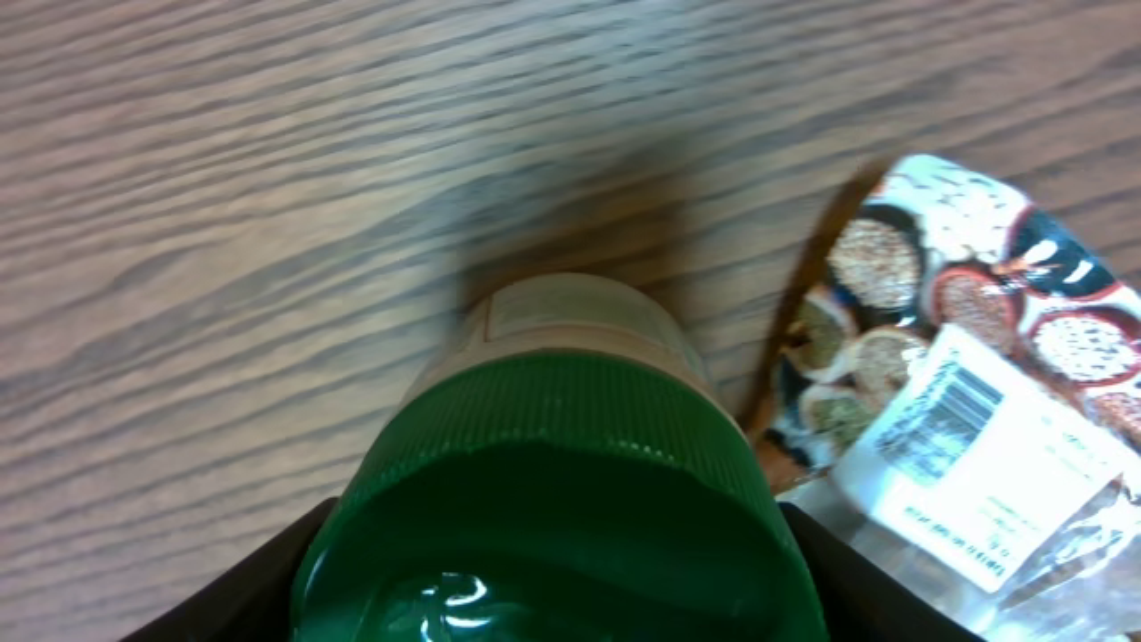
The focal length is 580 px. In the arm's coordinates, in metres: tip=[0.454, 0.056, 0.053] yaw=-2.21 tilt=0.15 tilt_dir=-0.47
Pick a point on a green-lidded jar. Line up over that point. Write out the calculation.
Green-lidded jar: pixel (557, 514)
Where the gripper would land: (571, 393)
Error right in the image ≈ 0.000 m
Error up in the image ≈ 0.021 m, after correcting for the viewing angle (in raw pixels, the point is below the landing spot)
Image right, in the arm's axes = (cos(yaw), sin(yaw)) = (cos(-2.21), sin(-2.21)) = (-0.597, -0.803)
Image up, in the arm's axes = (-sin(yaw), cos(yaw)) = (0.803, -0.597)
Move = error right × image right + error up × image up = 0.000 × (-0.597, -0.803) + 0.021 × (0.803, -0.597) = (0.017, -0.013) m
Goal = tip + move = (0.454, 0.056) + (0.017, -0.013) = (0.471, 0.043) m
Length of the move = √(0.017² + (-0.013)²) = 0.021 m
Lined up before moving (within 0.02 m)? 0.021 ≥ 0.02, so no
